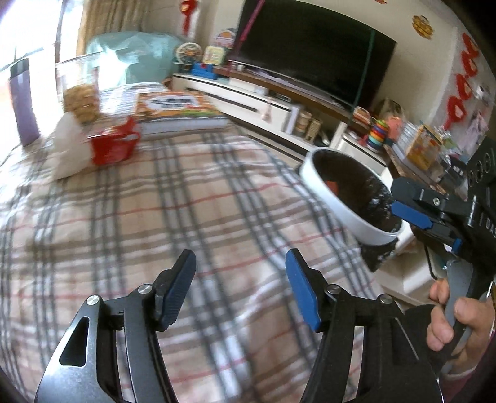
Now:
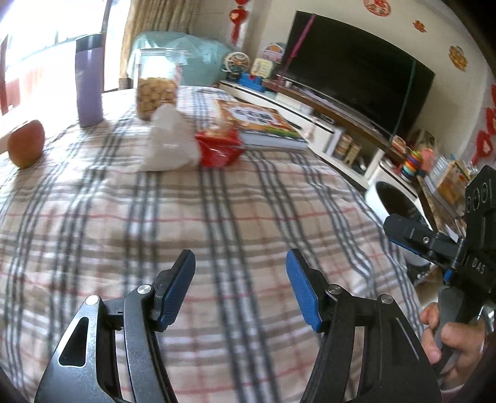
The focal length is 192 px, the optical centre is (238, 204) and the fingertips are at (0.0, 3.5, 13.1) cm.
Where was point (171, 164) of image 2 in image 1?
[73, 169]
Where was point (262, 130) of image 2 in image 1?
[172, 116]
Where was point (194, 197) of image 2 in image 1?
[89, 197]
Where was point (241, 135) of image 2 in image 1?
[144, 125]
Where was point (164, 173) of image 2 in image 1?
[70, 178]
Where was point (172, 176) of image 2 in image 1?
[75, 180]
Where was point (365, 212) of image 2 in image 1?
[292, 186]
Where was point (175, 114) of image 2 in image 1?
[70, 121]
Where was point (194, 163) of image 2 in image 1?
[90, 164]
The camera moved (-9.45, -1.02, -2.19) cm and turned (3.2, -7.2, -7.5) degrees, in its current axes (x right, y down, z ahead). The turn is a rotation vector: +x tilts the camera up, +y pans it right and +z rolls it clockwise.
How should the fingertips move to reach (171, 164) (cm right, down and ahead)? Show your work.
Match in image 1: (73, 169)
Lens distortion: too large to triangulate
Depth by eye ≈ 21.2 cm
Right of the camera ≈ -7.8 cm
Down from the camera ≈ -4.7 cm
From the fingertips = (right, down, depth) - fingertips = (-7.8, -4.7, 21.2) - (0.0, 3.5, 13.1) = (-7.8, -8.2, 8.1) cm
If I closed now, would that point be between the fingertips? no
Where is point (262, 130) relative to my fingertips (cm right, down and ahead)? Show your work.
Match in image 1: (172, 116)
Lens distortion: too large to triangulate
Depth by eye ≈ 31.7 cm
Right of the camera ≈ 4.2 cm
Down from the camera ≈ -12.9 cm
From the fingertips = (right, down, depth) - fingertips = (4.2, -12.9, 31.7) - (0.0, 3.5, 13.1) = (4.2, -16.4, 18.6) cm
If I closed now, would that point be between the fingertips? no
